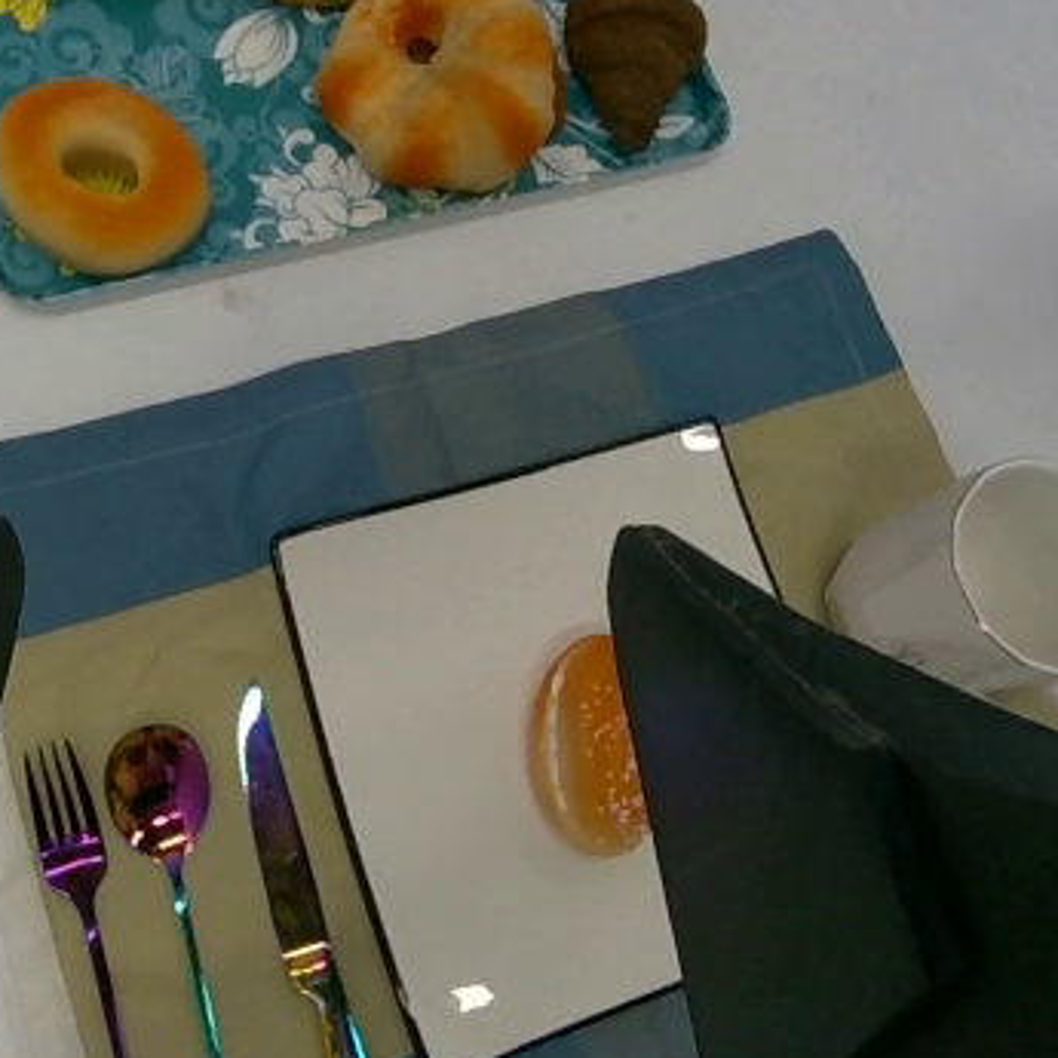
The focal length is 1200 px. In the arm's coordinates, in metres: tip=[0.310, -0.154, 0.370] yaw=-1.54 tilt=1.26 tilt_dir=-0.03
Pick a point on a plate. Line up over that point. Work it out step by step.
Plate: at (433, 670)
Where the gripper would land: (183, 763)
Offset right in the image ≈ 0.099 m
Offset up in the image ≈ 0.040 m
Image right, in the arm's axes = (cos(yaw), sin(yaw)) = (cos(-1.54), sin(-1.54)) = (0.031, -1.000)
Image up, in the arm's axes = (-sin(yaw), cos(yaw)) = (1.000, 0.031)
Move = offset right · image right + offset up · image up = 0.099 · (0.031, -1.000) + 0.040 · (1.000, 0.031) = (0.043, -0.098) m
Goal = tip + move = (0.310, -0.154) + (0.043, -0.098) = (0.353, -0.252) m
Distance to move = √(0.043² + (-0.098)²) = 0.107 m
Lined up already (within 0.02 m)? 0.107 ≥ 0.02, so no
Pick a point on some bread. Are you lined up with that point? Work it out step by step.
Bread: at (584, 740)
Where the gripper would land: (183, 763)
Offset right in the image ≈ 0.152 m
Offset up in the image ≈ 0.011 m
Image right, in the arm's axes = (cos(yaw), sin(yaw)) = (cos(-1.54), sin(-1.54)) = (0.031, -1.000)
Image up, in the arm's axes = (-sin(yaw), cos(yaw)) = (1.000, 0.031)
Move = offset right · image right + offset up · image up = 0.152 · (0.031, -1.000) + 0.011 · (1.000, 0.031) = (0.016, -0.152) m
Goal = tip + move = (0.310, -0.154) + (0.016, -0.152) = (0.326, -0.306) m
Distance to move = √(0.016² + (-0.152)²) = 0.153 m
Lined up (within 0.02 m)? 0.153 ≥ 0.02, so no
